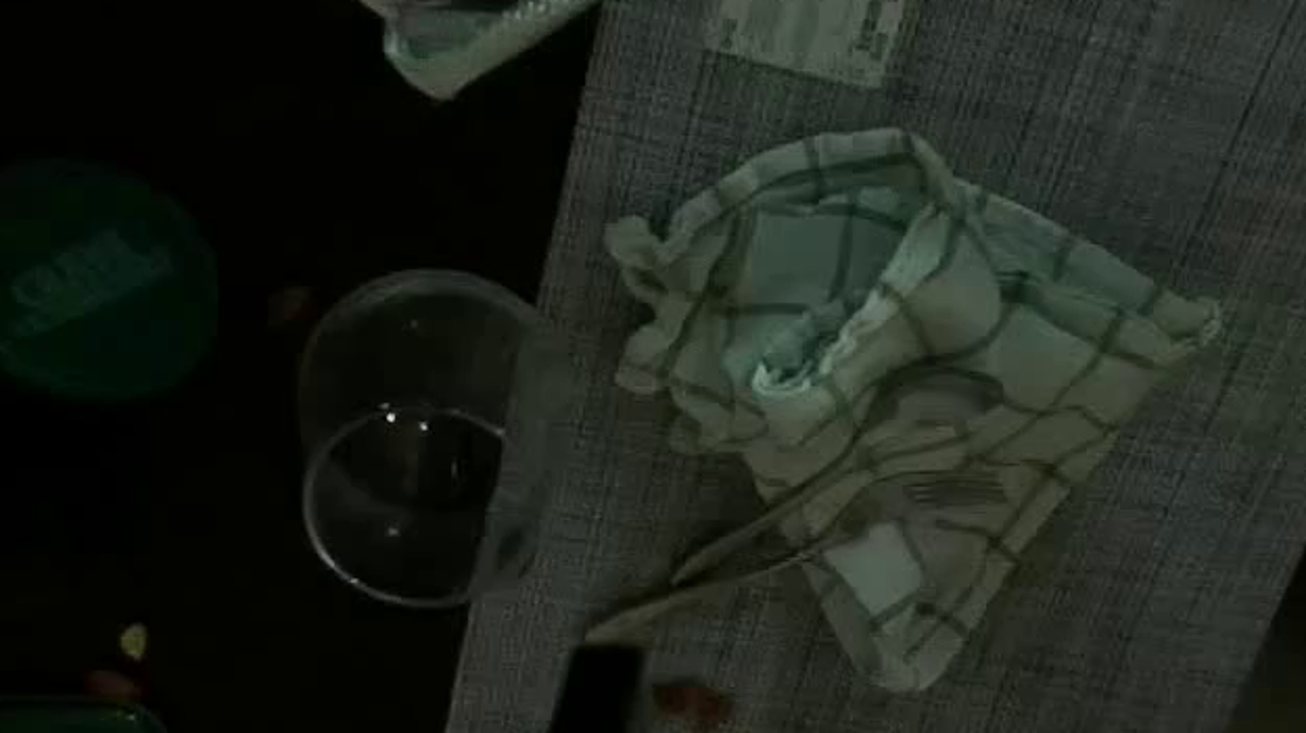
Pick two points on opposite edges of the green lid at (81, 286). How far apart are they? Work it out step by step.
Physical size ≈ 8.3 cm
Edges: (81, 163), (81, 397)
Apparent size = 397 - 163 = 234 px
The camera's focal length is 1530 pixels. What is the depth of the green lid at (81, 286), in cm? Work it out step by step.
Depth = focal length · physical size / apparent size = 1530 · 8.3 / 234 = 54.3 cm
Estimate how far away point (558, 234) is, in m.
0.527
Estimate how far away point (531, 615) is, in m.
0.612
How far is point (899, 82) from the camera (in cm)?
51.6
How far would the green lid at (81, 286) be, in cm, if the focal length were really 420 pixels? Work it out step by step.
Depth = focal length · physical size / apparent size = 420 · 8.3 / 234 = 14.9 cm
